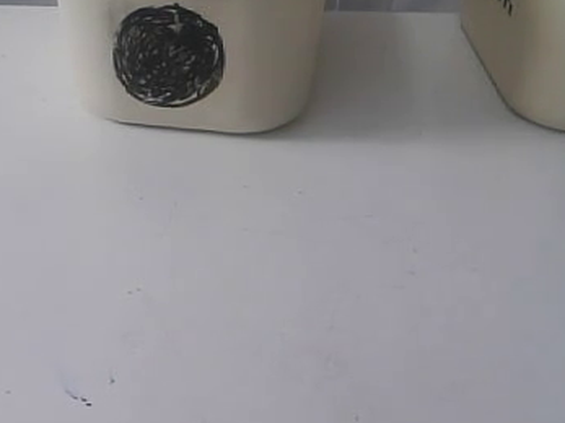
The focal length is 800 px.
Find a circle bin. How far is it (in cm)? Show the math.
Location: (194, 33)
Edge pixels: (69, 36), (318, 36)
Span in pixels = 318 - 69 = 249 px
True span ~ 14.8 cm
Distance = focal length * true span / span in pixels = 800 * 14.8 / 249 = 47.6 cm
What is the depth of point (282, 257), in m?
0.41
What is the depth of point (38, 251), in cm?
40.9
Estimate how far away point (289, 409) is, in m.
0.33
